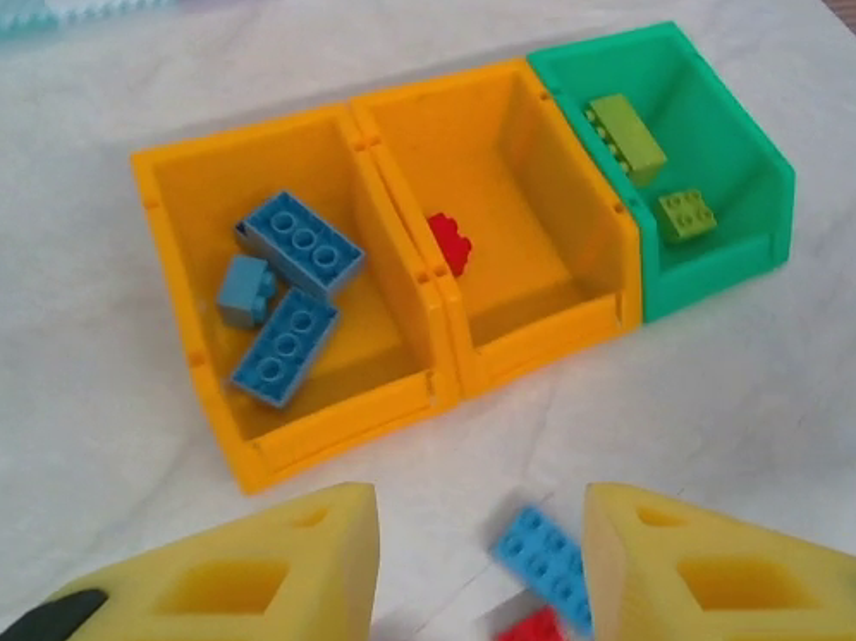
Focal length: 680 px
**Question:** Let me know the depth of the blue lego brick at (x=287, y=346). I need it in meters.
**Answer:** around 0.376 m

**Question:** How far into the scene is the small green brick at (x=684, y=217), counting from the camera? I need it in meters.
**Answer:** around 0.462 m

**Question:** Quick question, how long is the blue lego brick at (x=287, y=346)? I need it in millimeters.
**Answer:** around 65 mm

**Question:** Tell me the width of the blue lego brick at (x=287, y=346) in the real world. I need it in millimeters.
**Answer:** around 35 mm

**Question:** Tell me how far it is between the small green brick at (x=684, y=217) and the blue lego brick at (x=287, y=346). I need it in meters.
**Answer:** around 0.274 m

